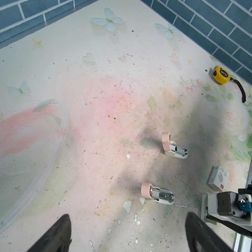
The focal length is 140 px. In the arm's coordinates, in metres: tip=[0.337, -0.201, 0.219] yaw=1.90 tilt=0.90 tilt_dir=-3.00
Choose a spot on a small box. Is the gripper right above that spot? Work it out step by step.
Small box: pixel (218, 177)
Going straight down, the gripper lands at: (101, 209)
Error right in the picture: about 0.284 m
Error up in the picture: about 0.065 m
Picture right, in the arm's axes = (cos(yaw), sin(yaw)) = (cos(1.90), sin(1.90)) = (-0.323, 0.946)
Picture up, in the arm's axes = (-sin(yaw), cos(yaw)) = (-0.946, -0.323)
Move = error right * picture right + error up * picture up = 0.284 * (-0.323, 0.946) + 0.065 * (-0.946, -0.323) = (-0.153, 0.248) m
Goal = tip + move = (0.337, -0.201) + (-0.153, 0.248) = (0.184, 0.047) m
Distance to move = sqrt((-0.153)^2 + 0.248^2) = 0.291 m
Lined up (within 0.02 m)? 0.291 >= 0.02, so no
